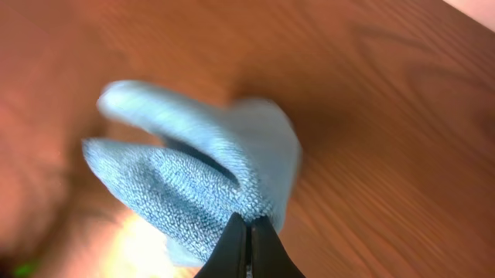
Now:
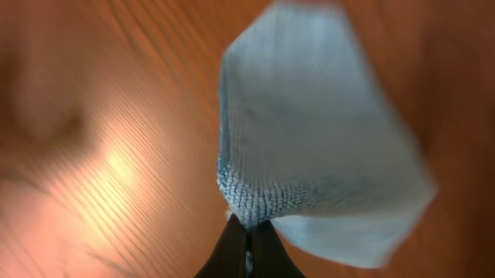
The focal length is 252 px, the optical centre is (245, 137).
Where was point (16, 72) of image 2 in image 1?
[99, 132]
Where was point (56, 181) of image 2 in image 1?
[124, 212]
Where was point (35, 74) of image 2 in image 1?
[111, 131]
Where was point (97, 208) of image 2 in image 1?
[154, 233]
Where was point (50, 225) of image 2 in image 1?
[119, 249]
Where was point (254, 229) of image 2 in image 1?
on the gripper
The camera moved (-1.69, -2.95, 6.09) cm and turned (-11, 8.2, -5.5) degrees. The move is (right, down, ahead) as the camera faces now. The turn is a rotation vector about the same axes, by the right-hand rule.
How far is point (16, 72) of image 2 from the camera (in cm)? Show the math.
In image 1: (99, 132)
Lens distortion: small
With the camera's turn undone = (99, 132) rotated by (11, -8.2, 5.5) degrees = (44, 62)
Disparity in x = 44 - 16 = 28 px
Pixels from centre = 44 - 245 = -201 px
Depth = (focal length * move right - pixels from centre * move ahead) / disparity = (252 * (-1.69) - (-201) * 6.09) / 28 = (-425.88 - (-1224.09)) / 28 = 798.21 / 28 = 28.5 cm
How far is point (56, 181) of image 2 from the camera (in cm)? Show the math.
In image 1: (124, 212)
Lens distortion: small
With the camera's turn undone = (124, 212) rotated by (11, -8.2, 5.5) degrees = (76, 152)
Disparity in y = 152 - 181 = -29 px
Pixels from centre = 152 - 137 = 15 px
Depth = (focal length * move down - pixels from centre * move ahead) / disparity = (252 * (-2.95) - 15 * 6.09) / (-29) = (-743.4 - 91.35) / (-29) = -834.75 / (-29) = 28.8 cm
